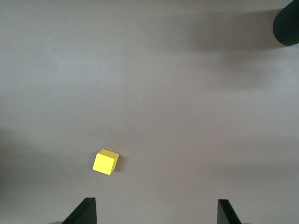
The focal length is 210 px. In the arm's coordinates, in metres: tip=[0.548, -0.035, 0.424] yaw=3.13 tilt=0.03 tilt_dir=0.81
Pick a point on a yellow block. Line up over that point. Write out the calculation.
Yellow block: at (105, 162)
Where the gripper would land: (170, 129)
Gap right in the picture ≈ -0.174 m
Gap up in the picture ≈ -0.081 m
Picture right, in the arm's axes = (cos(yaw), sin(yaw)) = (cos(3.13), sin(3.13)) = (-1.000, 0.012)
Picture up, in the arm's axes = (-sin(yaw), cos(yaw)) = (-0.012, -1.000)
Move = gap right × picture right + gap up × picture up = -0.174 × (-1.000, 0.012) + (-0.081) × (-0.012, -1.000) = (0.175, 0.079) m
Target = tip + move = (0.548, -0.035) + (0.175, 0.079) = (0.723, 0.044) m
Distance to move = √(0.175² + 0.079²) = 0.192 m
Already lined up (within 0.02 m)? 0.192 ≥ 0.02, so no
